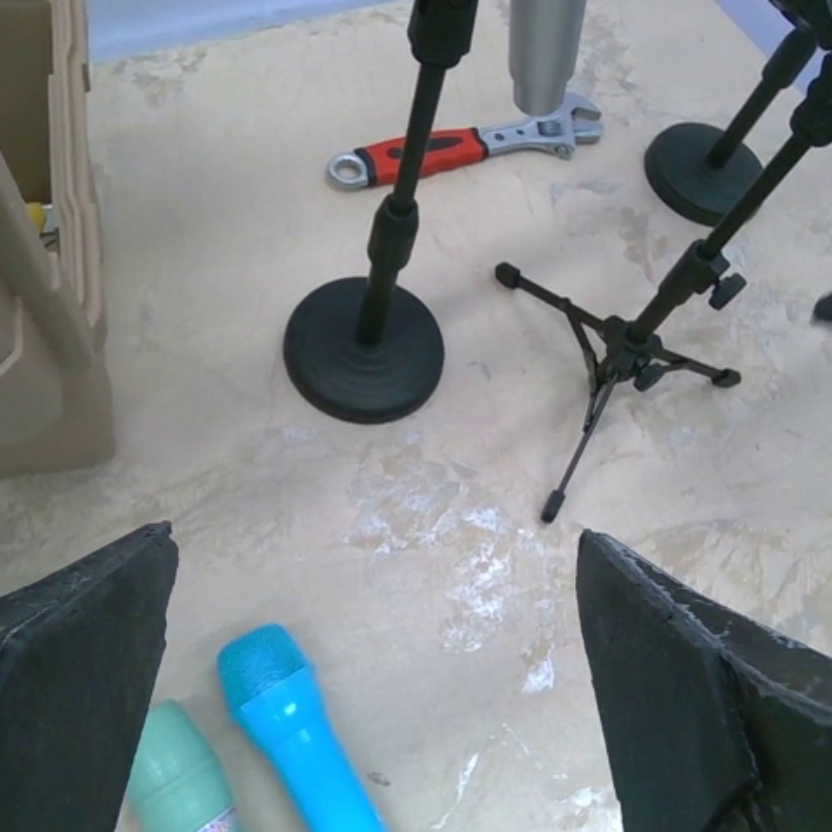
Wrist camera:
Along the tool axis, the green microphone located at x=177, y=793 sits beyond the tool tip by 2 cm.
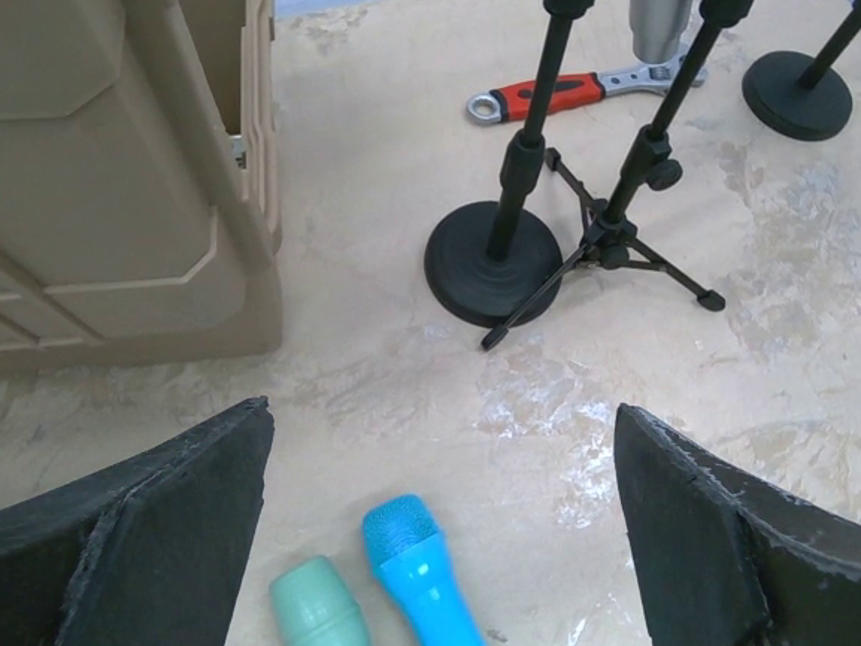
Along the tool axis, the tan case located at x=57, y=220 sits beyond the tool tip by 5 cm.
